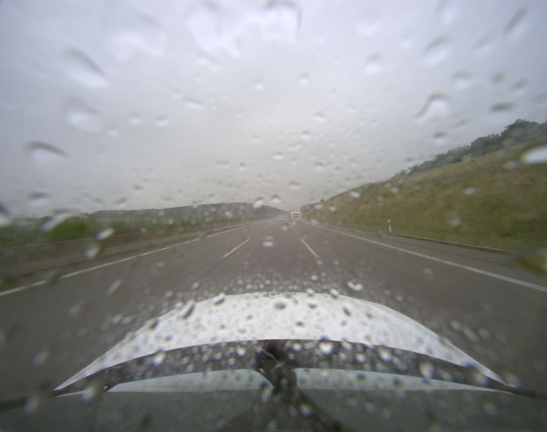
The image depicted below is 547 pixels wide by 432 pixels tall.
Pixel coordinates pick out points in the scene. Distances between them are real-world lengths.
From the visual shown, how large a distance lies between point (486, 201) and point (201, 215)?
23011 millimetres

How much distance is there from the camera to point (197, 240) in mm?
14030

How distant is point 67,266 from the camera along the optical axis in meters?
6.69

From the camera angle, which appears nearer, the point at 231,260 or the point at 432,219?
the point at 231,260

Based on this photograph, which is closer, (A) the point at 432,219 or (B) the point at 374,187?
(A) the point at 432,219

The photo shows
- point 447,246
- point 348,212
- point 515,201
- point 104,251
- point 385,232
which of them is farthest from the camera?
point 348,212

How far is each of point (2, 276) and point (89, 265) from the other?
6.00ft

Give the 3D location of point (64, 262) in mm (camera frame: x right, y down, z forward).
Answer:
(-6924, 1514, 6648)

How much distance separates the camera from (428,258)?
6905 mm

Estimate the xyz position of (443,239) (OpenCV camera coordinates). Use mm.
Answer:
(9366, 1350, 11546)

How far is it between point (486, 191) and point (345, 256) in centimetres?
1515

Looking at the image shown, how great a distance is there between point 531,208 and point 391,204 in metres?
16.5

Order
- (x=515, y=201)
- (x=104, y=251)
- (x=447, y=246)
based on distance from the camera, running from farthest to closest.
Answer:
(x=515, y=201) → (x=447, y=246) → (x=104, y=251)

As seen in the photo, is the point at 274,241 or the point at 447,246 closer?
the point at 447,246

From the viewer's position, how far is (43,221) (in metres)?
7.62

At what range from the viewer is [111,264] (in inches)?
272

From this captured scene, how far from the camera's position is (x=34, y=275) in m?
5.73

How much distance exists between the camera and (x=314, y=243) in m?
10.8

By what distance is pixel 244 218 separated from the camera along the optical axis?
132ft

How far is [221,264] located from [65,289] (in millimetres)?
3545

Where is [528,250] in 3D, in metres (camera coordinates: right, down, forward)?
(9.43, 1.34, 7.69)

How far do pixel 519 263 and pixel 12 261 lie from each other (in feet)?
46.9

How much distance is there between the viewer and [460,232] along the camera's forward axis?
43.9 feet
